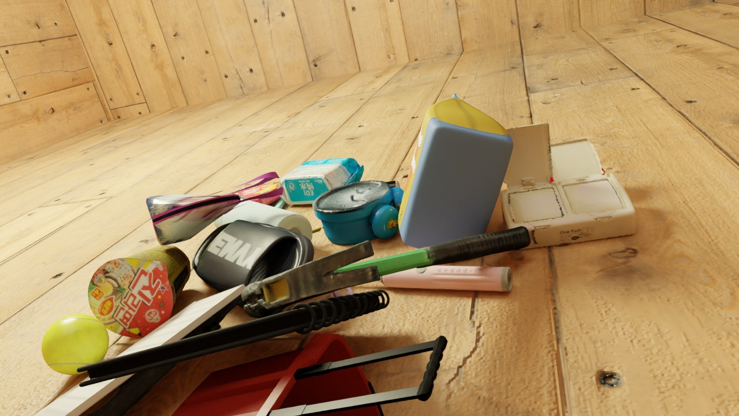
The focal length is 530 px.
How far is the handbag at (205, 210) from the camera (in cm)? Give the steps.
Edge pixels: (151, 220), (282, 194)
True size across the line of sight: about 17.9 cm
Apparent size = sqrt((282 - 151)^2 + (220 - 194)^2) = 134 px
Depth = focal length * true size / apparent size = 530 * 17.9 / 134 = 70.8 cm
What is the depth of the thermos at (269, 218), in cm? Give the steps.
Edge pixels: (216, 219), (312, 232)
True size across the line of sight: about 14.8 cm
Apparent size = sqrt((312 - 216)^2 + (232 - 219)^2) = 97 px
Depth = focal length * true size / apparent size = 530 * 14.8 / 97 = 80.9 cm
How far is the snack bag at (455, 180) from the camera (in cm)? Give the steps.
Edge pixels: (454, 93), (409, 246)
True size across the line of sight: about 20.6 cm
Apparent size = sqrt((454 - 409)^2 + (246 - 93)^2) = 159 px
Depth = focal length * true size / apparent size = 530 * 20.6 / 159 = 68.7 cm
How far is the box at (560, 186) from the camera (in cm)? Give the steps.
Edge pixels: (502, 208), (634, 208)
True size across the line of sight: about 16.3 cm
Apparent size = 634 - 502 = 132 px
Depth = focal length * true size / apparent size = 530 * 16.3 / 132 = 65.4 cm
